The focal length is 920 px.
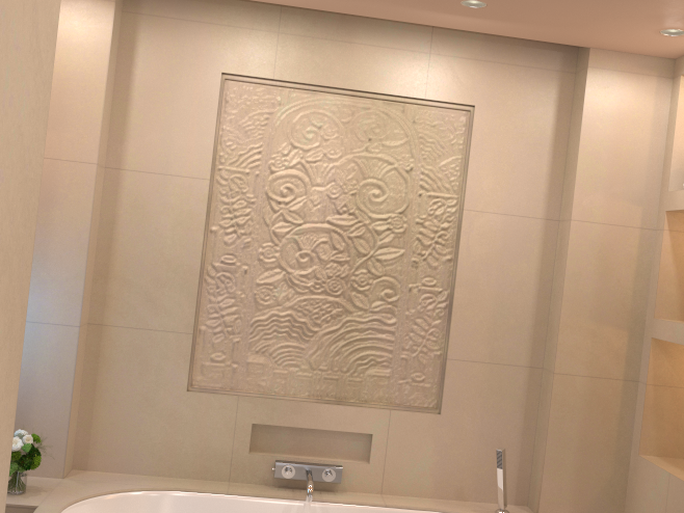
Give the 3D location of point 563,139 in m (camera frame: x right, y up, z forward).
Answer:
(0.96, 0.50, 3.94)

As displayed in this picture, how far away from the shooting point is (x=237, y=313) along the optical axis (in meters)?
3.87

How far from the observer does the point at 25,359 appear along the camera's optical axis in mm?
3636

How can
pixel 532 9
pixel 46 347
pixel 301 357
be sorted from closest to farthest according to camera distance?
pixel 532 9 → pixel 46 347 → pixel 301 357

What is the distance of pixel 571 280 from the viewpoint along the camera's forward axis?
3.79m

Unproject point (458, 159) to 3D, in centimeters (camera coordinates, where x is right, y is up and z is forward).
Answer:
(50, 42, 393)

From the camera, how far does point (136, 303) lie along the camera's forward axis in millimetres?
3812

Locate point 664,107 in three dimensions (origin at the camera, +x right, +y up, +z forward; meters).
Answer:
(1.35, 0.63, 3.81)

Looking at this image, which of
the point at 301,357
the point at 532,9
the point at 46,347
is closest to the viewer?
the point at 532,9

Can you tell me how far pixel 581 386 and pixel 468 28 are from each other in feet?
5.08

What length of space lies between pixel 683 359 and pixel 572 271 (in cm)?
58

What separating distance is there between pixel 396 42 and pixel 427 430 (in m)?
1.65

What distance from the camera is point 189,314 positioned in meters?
3.83

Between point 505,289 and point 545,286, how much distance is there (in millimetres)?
175

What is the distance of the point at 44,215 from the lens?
3635mm

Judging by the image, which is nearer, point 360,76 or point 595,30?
point 595,30

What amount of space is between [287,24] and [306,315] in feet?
3.99

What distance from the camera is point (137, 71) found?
12.5 feet

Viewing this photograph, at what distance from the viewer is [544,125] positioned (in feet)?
12.9

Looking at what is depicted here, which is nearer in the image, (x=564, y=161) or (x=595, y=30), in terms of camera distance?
(x=595, y=30)

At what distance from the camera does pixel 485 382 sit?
3923 mm

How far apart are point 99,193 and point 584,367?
2107mm

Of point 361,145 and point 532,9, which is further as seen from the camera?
point 361,145
